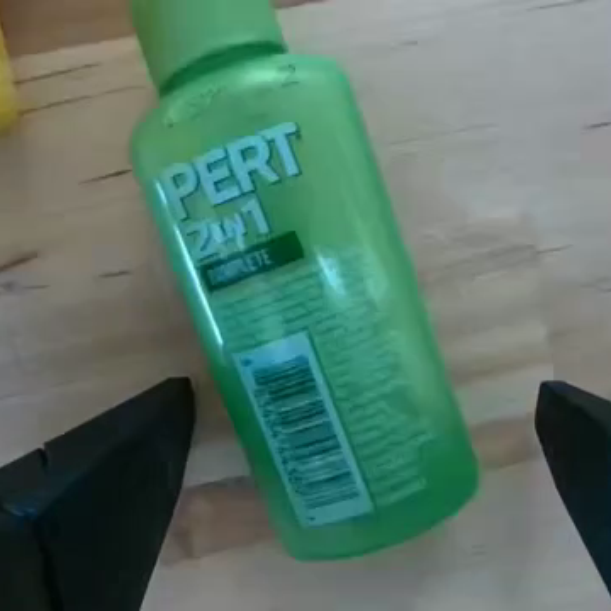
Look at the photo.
How far does the small bright green bottle at (x=306, y=323) lie from the point of view of this shot?
[A] 0.047 m
[B] 0.088 m
B
How far must I translate sideways so my jaws align with the small bright green bottle at (x=306, y=323)?
0.011 m to the left
How far above or below the gripper's pointing line does the small bright green bottle at (x=306, y=323) sit in the in-hand camera?
[A] 0.023 m up
[B] 0.023 m down
A
